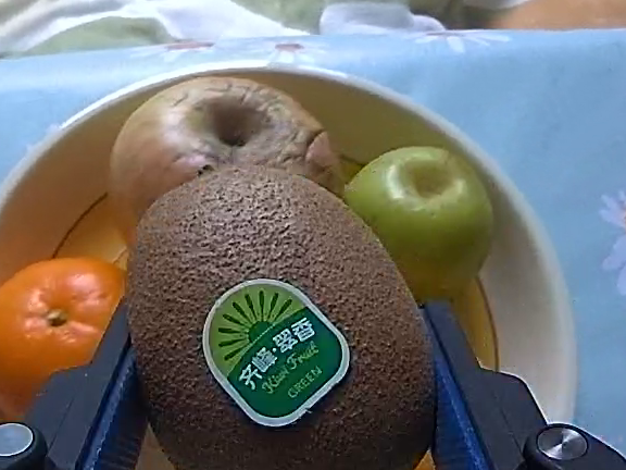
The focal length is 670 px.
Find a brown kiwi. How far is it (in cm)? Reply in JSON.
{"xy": [283, 349], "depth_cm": 9.1}
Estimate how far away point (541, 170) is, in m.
0.276
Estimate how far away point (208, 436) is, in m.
0.091
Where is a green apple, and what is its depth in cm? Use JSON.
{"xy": [424, 208], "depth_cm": 20.0}
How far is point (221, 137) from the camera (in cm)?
19.5
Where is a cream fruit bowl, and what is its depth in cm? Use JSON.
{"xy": [543, 306], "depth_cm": 20.7}
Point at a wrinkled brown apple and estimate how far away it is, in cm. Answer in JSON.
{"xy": [223, 137], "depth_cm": 19.5}
